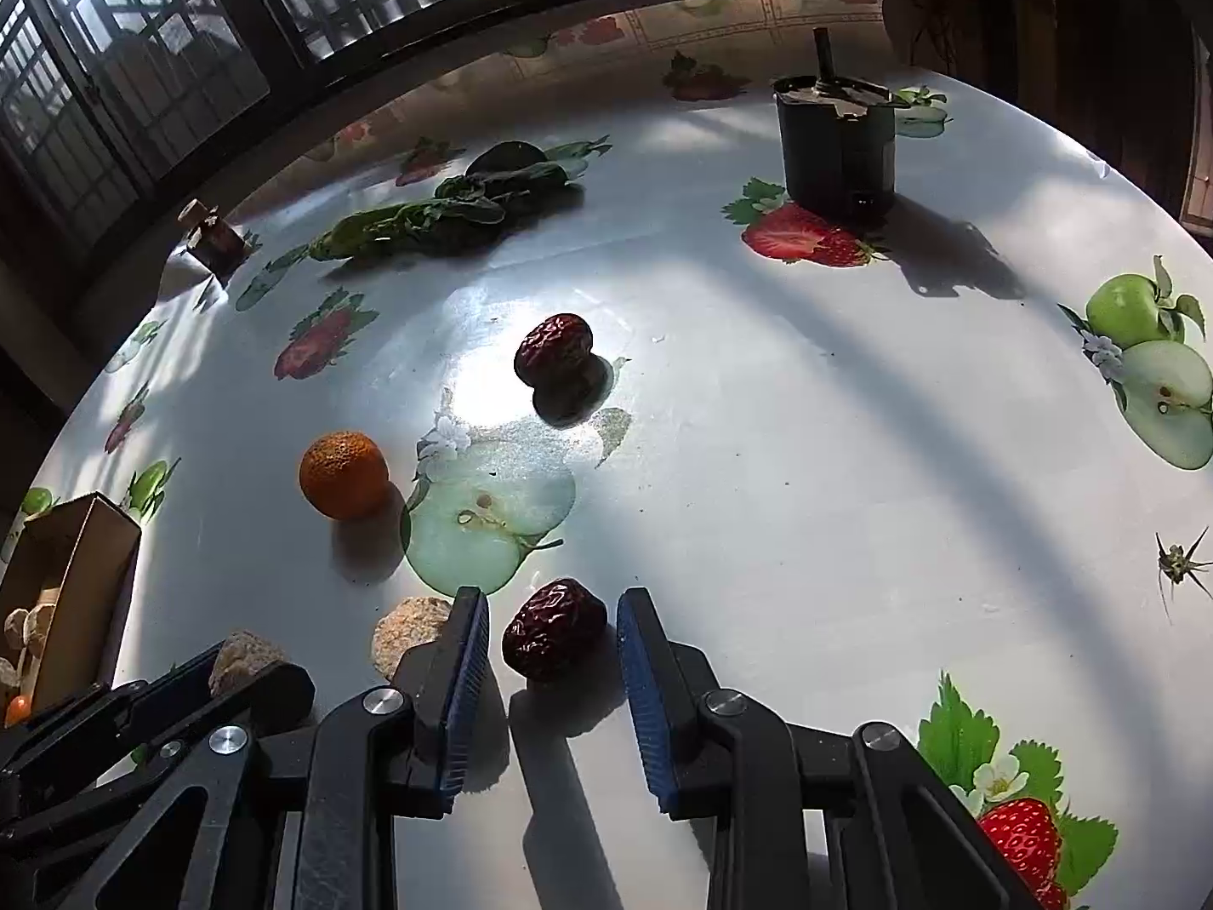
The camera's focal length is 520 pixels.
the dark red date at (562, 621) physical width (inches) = 1
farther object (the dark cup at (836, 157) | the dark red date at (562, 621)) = dark cup
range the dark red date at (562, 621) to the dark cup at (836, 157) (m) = 0.22
